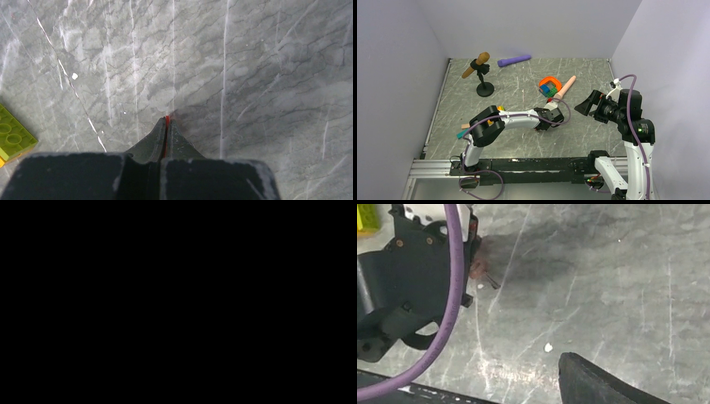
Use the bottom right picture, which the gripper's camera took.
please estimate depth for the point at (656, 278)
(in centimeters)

The camera is 39.4 cm from the point at (656, 278).

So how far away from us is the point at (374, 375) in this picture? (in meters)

The camera is 0.568 m from the point at (374, 375).

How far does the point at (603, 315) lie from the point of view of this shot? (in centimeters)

Looks like 41.6 cm.

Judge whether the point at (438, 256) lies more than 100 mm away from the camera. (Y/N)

Y

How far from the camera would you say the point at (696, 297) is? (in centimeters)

Approximately 38.1 cm.

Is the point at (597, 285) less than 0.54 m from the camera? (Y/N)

Y

